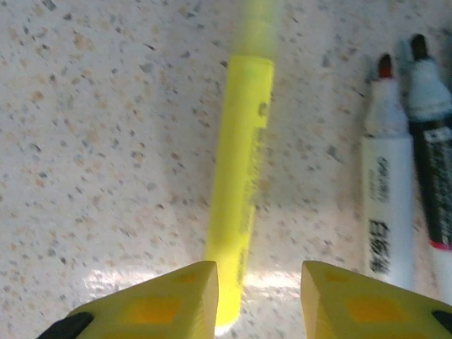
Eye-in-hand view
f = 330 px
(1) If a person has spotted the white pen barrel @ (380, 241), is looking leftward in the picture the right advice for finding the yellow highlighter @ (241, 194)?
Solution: yes
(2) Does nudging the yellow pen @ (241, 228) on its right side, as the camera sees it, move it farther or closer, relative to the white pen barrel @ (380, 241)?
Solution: farther
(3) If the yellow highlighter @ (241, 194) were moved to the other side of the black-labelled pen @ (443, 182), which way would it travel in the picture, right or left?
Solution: right
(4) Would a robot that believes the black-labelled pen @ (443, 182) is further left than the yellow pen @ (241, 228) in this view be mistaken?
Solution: yes
